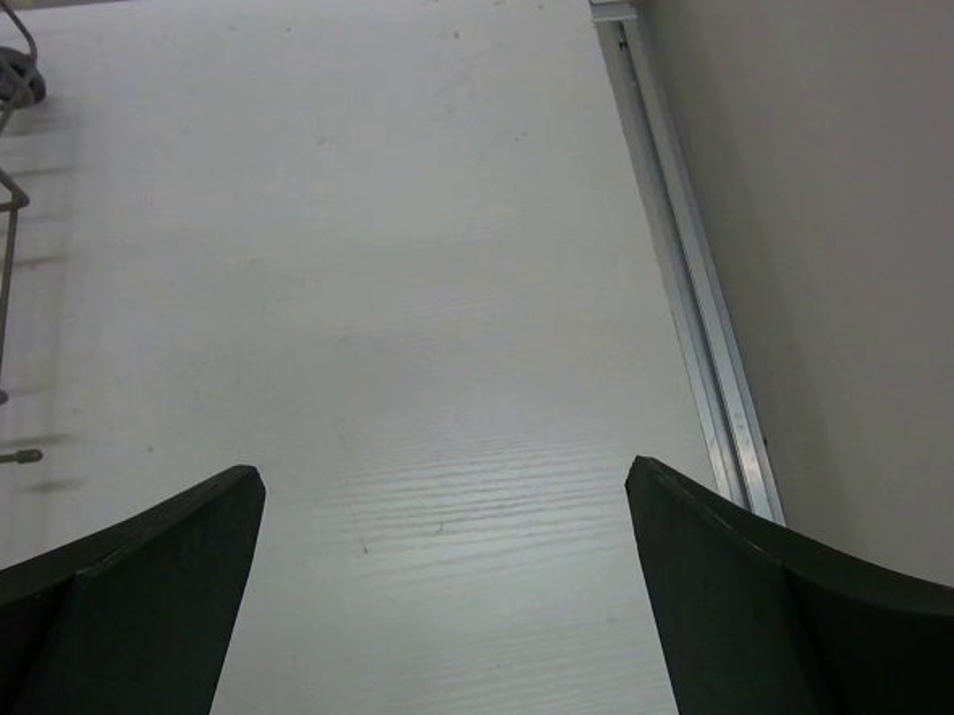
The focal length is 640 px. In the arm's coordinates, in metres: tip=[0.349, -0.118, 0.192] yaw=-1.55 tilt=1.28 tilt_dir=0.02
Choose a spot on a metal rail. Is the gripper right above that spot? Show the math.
Metal rail: pixel (694, 275)
Spot straight below the gripper: (460, 571)
Error right in the image ~ 0.136 m
Error up in the image ~ 0.166 m
Image right, in the arm's axes = (cos(yaw), sin(yaw)) = (cos(-1.55), sin(-1.55)) = (0.021, -1.000)
Image up, in the arm's axes = (-sin(yaw), cos(yaw)) = (1.000, 0.021)
Move = error right * image right + error up * image up = 0.136 * (0.021, -1.000) + 0.166 * (1.000, 0.021) = (0.169, -0.133) m
Target = tip + move = (0.349, -0.118) + (0.169, -0.133) = (0.518, -0.251) m
Distance to move = sqrt(0.169**2 + (-0.133)**2) = 0.215 m
Lined up (within 0.02 m)? 0.215 >= 0.02, so no
